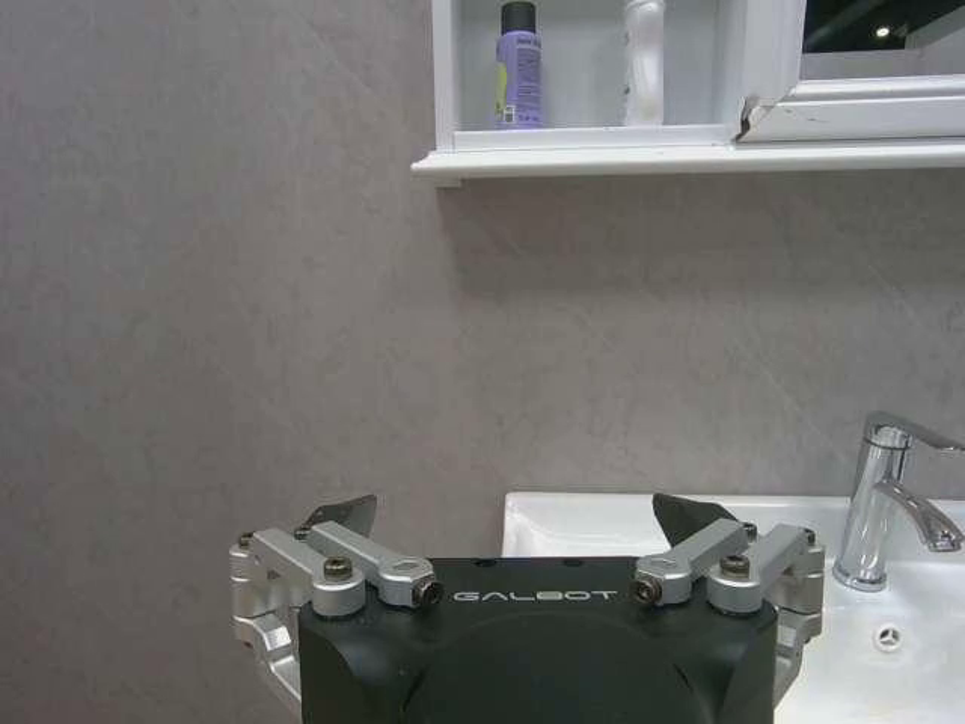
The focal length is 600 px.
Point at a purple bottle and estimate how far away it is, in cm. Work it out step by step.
Position in the image: (517, 49)
Edges: (498, 65), (540, 65)
Span in pixels = 540 − 498 = 42 px
Actual span ≈ 4.1 cm
Distance = focal length × actual span / span in pixels = 600 × 4.1 / 42 = 58.6 cm
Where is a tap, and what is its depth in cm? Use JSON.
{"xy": [890, 436], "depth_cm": 59.2}
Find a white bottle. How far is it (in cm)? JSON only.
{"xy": [652, 26], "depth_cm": 55.3}
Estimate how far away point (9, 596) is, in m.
0.85
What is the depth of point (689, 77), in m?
0.62
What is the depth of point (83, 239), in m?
0.72
